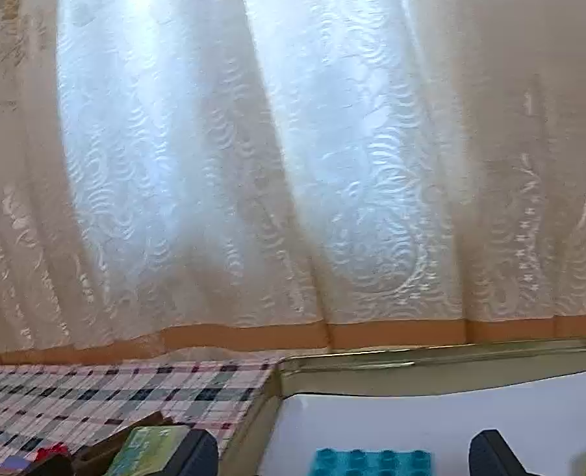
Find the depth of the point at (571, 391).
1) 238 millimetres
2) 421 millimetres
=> 1
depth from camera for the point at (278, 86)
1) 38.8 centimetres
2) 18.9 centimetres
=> 1
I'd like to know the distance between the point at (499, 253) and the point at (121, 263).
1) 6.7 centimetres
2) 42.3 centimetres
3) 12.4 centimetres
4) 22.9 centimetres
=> 2
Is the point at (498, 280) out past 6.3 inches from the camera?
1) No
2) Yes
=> 2
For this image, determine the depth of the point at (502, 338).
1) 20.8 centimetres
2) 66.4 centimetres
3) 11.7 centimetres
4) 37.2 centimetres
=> 4
